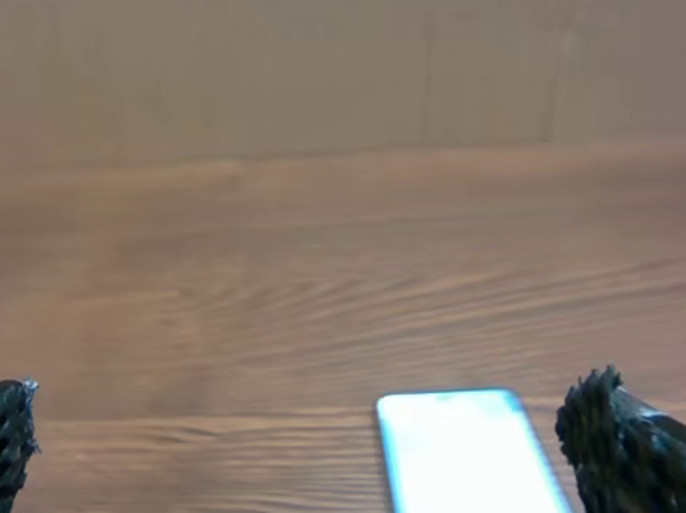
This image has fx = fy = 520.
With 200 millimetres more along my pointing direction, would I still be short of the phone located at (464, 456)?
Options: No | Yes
No
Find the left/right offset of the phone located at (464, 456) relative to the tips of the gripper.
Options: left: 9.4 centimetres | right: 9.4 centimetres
right: 9.4 centimetres
